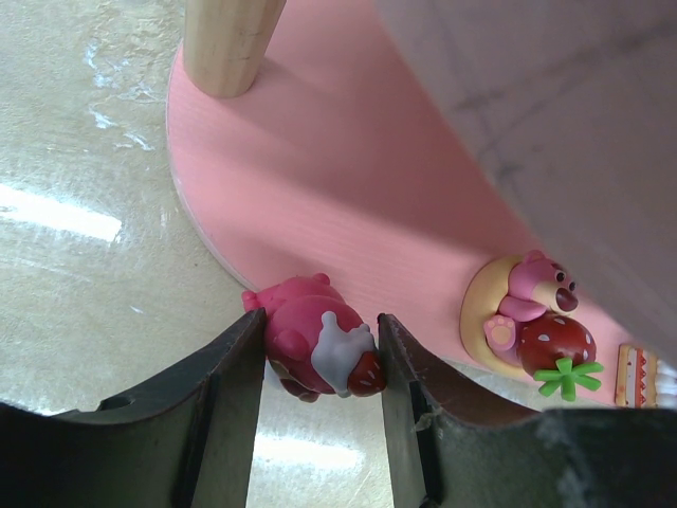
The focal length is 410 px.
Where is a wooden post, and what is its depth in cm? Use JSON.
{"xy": [229, 32], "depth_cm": 14.2}
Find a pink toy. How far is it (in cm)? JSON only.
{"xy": [321, 346], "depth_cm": 12.4}
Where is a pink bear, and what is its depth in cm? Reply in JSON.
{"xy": [542, 288], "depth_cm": 18.2}
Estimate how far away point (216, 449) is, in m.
0.09
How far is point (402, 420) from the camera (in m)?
0.09
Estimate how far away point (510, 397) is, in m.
0.25
